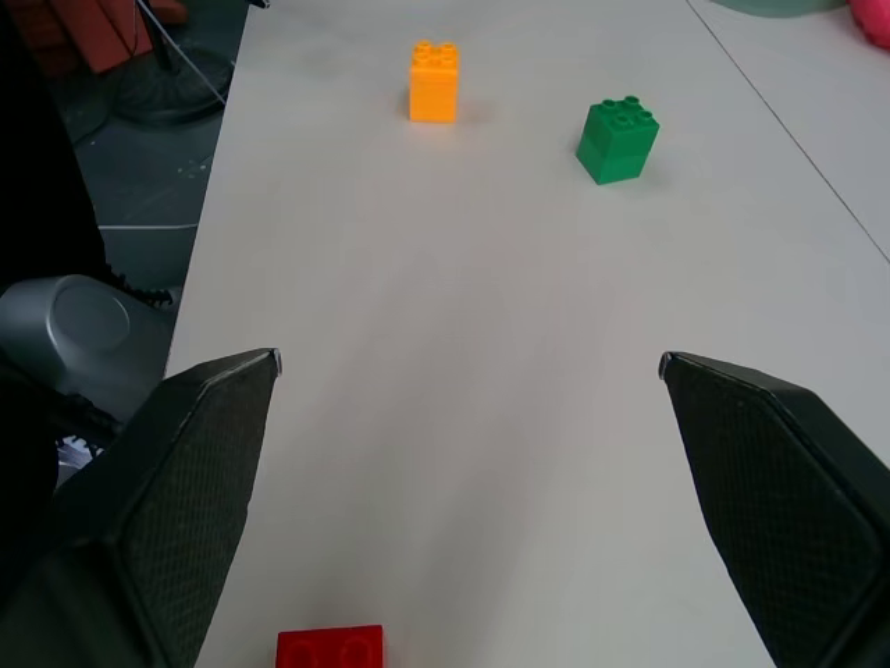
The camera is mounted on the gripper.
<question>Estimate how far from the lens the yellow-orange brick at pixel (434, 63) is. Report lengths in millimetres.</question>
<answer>342</answer>
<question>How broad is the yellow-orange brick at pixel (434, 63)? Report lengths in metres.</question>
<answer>0.028</answer>
